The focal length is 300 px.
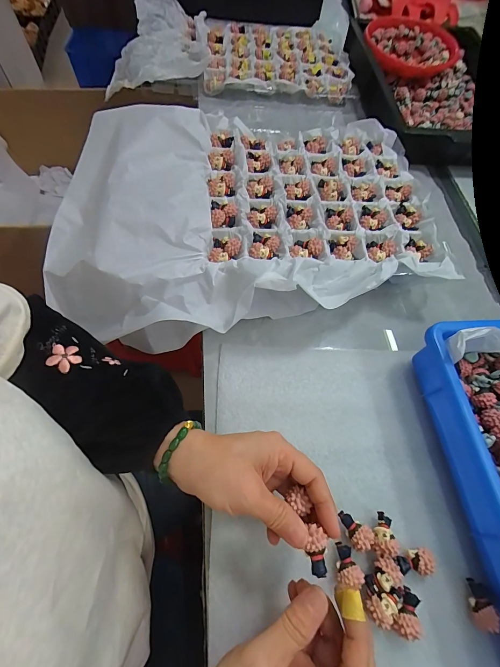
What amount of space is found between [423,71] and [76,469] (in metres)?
0.831

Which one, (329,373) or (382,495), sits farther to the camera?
(329,373)

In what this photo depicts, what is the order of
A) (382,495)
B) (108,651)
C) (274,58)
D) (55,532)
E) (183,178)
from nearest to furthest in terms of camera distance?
(55,532)
(108,651)
(382,495)
(183,178)
(274,58)

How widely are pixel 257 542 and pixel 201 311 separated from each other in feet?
0.721

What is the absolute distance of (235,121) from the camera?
0.423 m

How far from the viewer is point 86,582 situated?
19.6 cm

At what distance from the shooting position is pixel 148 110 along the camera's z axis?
0.418 metres

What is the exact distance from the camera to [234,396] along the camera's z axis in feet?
1.031

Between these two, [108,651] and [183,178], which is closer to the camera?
[108,651]

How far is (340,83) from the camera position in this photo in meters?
0.582

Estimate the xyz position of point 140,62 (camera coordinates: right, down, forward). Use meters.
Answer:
(-0.200, -0.495, 0.556)

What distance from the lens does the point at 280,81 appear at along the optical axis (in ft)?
1.819

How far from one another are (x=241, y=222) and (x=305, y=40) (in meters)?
0.578

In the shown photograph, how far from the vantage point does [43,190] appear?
0.793m

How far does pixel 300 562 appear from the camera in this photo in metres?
0.252

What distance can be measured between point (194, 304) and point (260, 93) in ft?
1.597

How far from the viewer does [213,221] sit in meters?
0.338

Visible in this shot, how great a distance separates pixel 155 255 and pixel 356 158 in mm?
313

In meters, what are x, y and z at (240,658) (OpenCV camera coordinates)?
(-0.006, 0.190, 0.179)

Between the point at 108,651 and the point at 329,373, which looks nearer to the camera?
the point at 108,651

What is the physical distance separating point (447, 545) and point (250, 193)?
1.332 ft

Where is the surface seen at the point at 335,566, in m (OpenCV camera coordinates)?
(0.071, 0.192, 0.251)

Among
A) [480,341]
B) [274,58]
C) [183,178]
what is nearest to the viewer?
[480,341]
